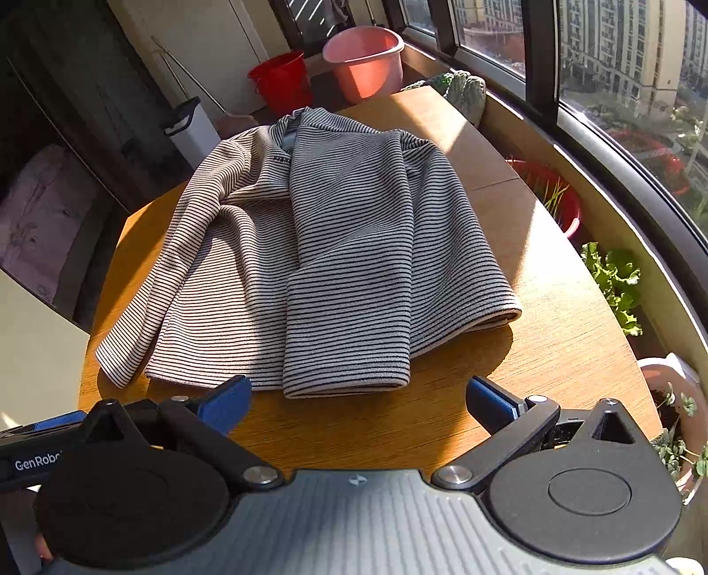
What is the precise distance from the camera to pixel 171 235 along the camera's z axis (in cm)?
35.4

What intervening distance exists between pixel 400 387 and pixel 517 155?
1032 millimetres

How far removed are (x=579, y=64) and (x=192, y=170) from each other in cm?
180.7

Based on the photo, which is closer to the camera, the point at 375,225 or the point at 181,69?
the point at 375,225

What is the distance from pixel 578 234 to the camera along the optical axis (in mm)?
705

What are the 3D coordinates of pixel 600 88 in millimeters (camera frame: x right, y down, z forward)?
(630, -558, 556)

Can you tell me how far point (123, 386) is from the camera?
0.28 meters

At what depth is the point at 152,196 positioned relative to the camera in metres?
1.26

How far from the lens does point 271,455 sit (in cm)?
21.6

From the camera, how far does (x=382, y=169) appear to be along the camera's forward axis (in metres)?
0.30

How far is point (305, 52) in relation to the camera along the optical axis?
159.0 centimetres

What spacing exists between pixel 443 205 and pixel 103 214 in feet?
7.02

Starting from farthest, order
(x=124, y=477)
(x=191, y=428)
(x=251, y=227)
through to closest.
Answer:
(x=251, y=227), (x=191, y=428), (x=124, y=477)

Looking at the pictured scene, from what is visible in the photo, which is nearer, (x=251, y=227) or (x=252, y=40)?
(x=251, y=227)

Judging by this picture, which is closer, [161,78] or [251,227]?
[251,227]

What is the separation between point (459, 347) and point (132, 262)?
0.45 meters

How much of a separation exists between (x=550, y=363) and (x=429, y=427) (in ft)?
0.31

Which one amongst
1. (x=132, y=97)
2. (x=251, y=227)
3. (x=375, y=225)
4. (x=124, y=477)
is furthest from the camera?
(x=132, y=97)

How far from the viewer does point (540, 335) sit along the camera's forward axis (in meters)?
0.21

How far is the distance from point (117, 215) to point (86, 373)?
5.833 ft

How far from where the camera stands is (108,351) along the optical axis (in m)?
0.29

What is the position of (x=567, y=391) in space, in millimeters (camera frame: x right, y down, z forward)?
(138, 61, 184)

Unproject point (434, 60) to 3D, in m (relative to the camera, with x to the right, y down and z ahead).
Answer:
(0.333, -1.095, 1.184)
